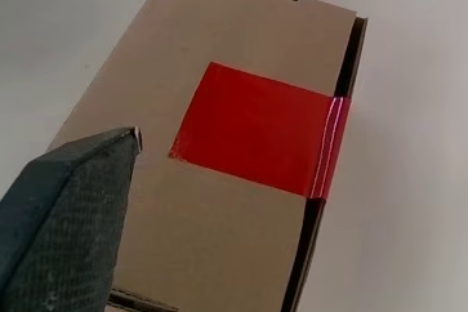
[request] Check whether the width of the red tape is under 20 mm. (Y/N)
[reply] N
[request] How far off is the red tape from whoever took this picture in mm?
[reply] 182 mm
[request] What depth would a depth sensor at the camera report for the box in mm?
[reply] 158 mm
